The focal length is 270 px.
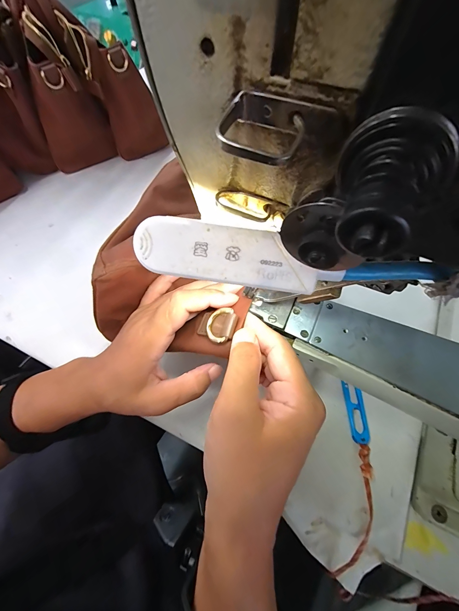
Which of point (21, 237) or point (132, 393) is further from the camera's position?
point (21, 237)

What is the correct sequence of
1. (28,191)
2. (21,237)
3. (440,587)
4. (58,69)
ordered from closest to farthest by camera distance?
1. (440,587)
2. (58,69)
3. (21,237)
4. (28,191)

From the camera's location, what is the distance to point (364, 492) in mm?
273

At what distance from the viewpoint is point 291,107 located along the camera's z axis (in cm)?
6.4

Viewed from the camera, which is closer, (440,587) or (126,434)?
(440,587)

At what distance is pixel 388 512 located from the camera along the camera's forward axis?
0.887 ft

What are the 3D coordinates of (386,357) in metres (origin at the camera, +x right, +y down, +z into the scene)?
(0.121, 0.040, 0.205)

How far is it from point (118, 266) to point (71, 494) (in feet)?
1.16

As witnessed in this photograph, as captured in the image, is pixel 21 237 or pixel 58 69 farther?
pixel 21 237

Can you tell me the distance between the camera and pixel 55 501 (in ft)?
1.18

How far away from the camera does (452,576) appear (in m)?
0.26

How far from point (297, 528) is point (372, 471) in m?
0.10

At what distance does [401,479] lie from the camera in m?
0.28

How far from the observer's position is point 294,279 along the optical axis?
109 millimetres

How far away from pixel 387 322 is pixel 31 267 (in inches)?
19.40

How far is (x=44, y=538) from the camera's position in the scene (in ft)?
1.09

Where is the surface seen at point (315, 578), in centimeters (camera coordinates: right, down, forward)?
(12.3, 39.2, 38.2)

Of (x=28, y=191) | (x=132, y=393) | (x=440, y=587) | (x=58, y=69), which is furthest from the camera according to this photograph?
(x=28, y=191)

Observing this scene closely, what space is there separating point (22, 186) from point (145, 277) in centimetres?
43.5

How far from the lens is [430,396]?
193mm

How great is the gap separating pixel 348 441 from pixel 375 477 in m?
0.04

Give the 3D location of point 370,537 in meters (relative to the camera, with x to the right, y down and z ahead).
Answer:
(0.139, 0.228, 0.262)

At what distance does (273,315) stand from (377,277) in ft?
0.38
